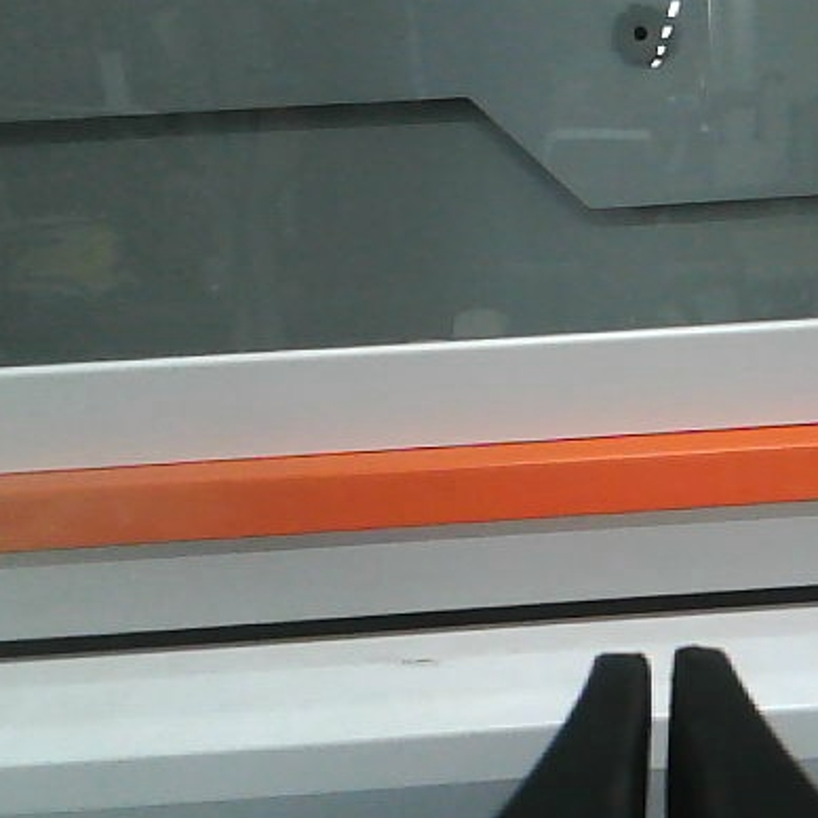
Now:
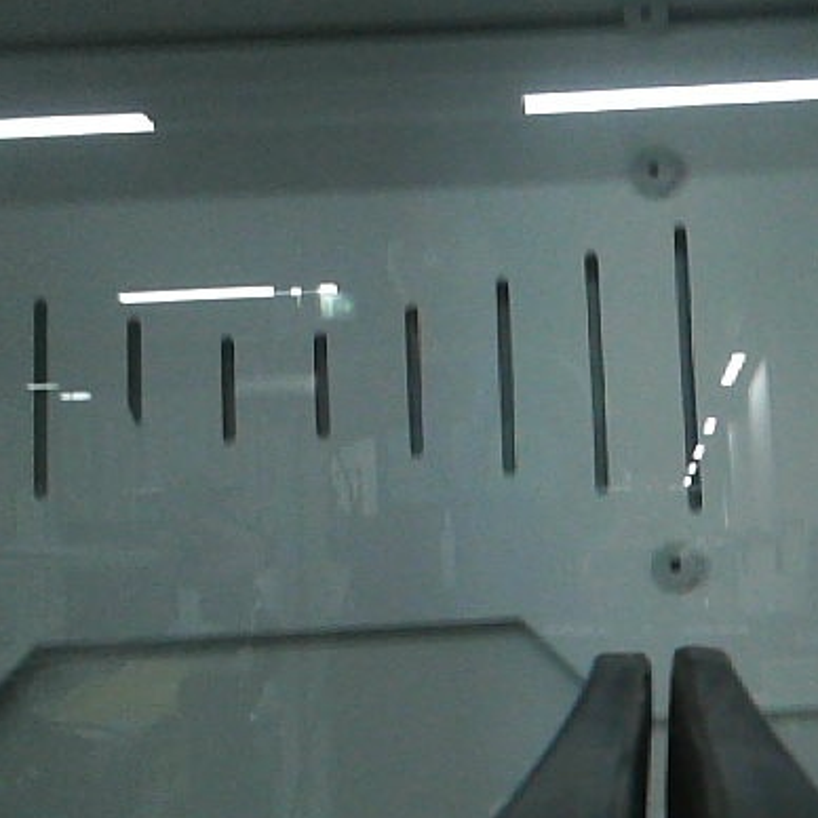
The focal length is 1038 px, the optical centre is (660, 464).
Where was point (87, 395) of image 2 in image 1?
out of view
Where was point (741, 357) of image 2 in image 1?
out of view
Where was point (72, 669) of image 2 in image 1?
out of view
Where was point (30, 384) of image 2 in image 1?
out of view
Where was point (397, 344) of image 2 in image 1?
out of view
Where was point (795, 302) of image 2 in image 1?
out of view
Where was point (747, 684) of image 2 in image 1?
[719, 186]
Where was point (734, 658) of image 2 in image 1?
[707, 158]
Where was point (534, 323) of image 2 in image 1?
out of view
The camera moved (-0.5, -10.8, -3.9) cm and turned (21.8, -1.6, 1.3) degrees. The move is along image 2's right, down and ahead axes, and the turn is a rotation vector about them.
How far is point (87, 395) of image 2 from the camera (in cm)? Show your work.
Same point in image 1: out of view, so can't triangulate
Depth by eye ≈ 110.8 cm
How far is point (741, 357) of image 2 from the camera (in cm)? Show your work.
Same point in image 1: out of view, so can't triangulate
Depth by eye ≈ 113.6 cm
